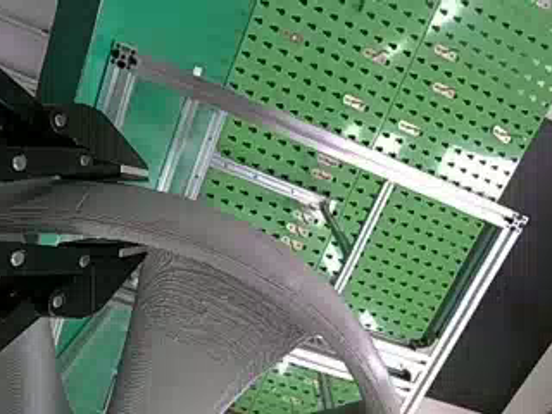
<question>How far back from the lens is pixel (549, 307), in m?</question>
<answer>1.451 metres</answer>
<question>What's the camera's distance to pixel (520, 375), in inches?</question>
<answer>60.6 inches</answer>
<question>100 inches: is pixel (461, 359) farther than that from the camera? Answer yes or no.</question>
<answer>No</answer>
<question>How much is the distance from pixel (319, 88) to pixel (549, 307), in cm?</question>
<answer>129.0 centimetres</answer>
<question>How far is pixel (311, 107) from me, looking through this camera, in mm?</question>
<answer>1161 millimetres</answer>
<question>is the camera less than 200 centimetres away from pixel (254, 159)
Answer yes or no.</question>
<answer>Yes</answer>
